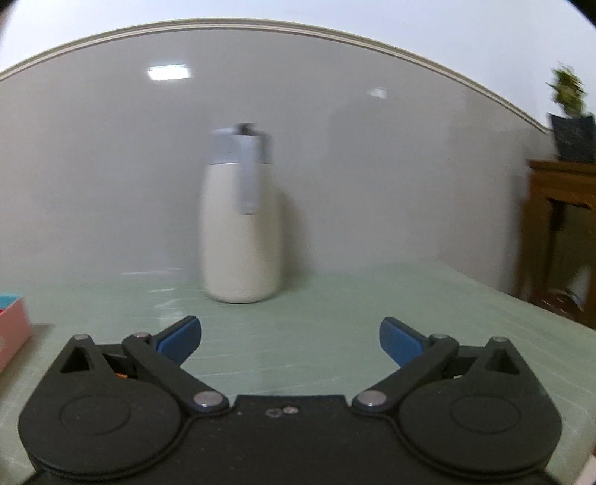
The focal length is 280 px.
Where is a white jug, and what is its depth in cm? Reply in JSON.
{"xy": [232, 234], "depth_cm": 38.5}
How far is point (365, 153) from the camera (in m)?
0.551
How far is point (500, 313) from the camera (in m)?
0.342
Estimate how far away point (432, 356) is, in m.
0.073
